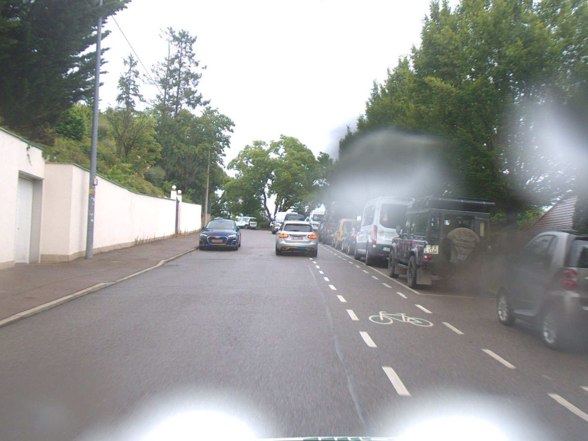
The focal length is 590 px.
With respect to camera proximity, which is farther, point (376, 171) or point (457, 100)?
point (376, 171)

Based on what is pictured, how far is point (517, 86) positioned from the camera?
1427cm

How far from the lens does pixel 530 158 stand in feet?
47.3

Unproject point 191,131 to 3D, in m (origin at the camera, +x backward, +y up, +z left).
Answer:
(-57.11, 8.07, 9.74)

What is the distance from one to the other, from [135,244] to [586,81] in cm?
1918

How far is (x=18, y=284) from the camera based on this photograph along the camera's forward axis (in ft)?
40.2

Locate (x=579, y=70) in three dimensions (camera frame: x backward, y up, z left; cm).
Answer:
(-1404, 346, -690)

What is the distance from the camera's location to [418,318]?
9.91 m

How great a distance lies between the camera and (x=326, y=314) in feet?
31.4

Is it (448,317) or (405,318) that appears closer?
(405,318)

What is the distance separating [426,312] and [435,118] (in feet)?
22.2

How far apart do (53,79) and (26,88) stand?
2.44 meters

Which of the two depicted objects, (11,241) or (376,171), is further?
(376,171)

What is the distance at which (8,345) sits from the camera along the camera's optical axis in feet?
24.0

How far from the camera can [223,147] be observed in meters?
56.0

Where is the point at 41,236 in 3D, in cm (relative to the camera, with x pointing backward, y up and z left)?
(-1849, -47, 771)

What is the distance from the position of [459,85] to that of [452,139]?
70.0 inches

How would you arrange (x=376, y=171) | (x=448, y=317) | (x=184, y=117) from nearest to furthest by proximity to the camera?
(x=448, y=317) → (x=376, y=171) → (x=184, y=117)

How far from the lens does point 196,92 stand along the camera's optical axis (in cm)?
6105

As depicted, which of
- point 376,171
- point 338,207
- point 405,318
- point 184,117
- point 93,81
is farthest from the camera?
point 184,117

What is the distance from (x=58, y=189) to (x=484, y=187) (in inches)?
500

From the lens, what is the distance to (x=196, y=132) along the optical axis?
54952mm

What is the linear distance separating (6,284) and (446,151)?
11352 millimetres
